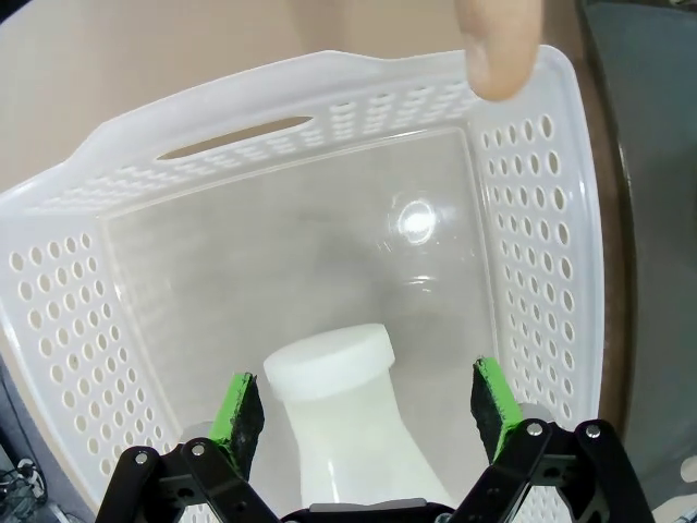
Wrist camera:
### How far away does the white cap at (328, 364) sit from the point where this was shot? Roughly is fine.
133 millimetres

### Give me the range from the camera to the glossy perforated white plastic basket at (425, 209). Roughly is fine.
176 millimetres

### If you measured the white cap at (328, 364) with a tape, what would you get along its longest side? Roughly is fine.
47 millimetres

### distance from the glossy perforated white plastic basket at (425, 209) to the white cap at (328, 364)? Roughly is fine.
85 millimetres

